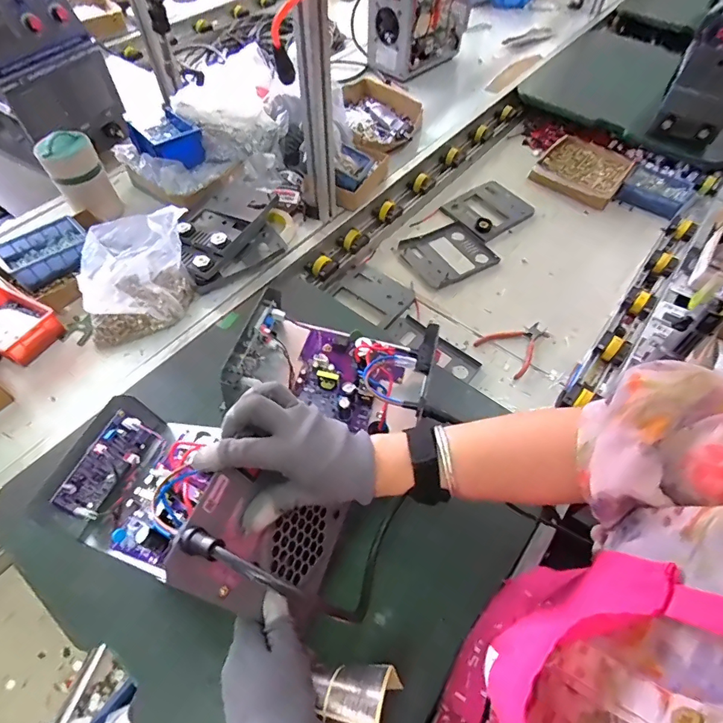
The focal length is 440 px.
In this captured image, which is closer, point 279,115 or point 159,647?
point 159,647

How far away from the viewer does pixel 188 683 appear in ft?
1.680

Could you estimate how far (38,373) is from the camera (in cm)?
71.8

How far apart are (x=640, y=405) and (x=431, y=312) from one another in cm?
63.7

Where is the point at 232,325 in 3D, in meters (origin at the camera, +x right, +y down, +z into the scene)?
(-0.229, -0.065, 0.773)

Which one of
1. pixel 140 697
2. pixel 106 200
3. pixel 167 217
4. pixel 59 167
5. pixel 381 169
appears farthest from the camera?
pixel 381 169

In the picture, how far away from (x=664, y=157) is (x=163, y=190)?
1.375m

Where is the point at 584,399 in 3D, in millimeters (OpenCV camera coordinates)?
(374, 64, 734)

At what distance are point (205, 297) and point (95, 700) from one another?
0.596 meters

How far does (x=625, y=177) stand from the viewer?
3.869 ft

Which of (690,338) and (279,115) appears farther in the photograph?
(279,115)

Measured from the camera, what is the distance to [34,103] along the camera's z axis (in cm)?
89.4

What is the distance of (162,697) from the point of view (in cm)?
49.0

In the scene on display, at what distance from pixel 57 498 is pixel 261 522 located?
9.19 inches

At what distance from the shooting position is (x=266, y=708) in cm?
31.7

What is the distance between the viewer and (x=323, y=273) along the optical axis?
2.963 ft

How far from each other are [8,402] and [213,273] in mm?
370

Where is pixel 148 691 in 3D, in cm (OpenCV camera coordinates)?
(-23.8, 36.9, 48.9)

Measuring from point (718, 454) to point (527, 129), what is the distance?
4.332 ft

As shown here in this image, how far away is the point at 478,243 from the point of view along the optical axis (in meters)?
1.037

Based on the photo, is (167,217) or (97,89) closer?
(167,217)

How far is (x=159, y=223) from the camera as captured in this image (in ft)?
2.098

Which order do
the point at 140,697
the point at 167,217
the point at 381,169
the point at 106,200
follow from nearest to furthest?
1. the point at 140,697
2. the point at 167,217
3. the point at 106,200
4. the point at 381,169
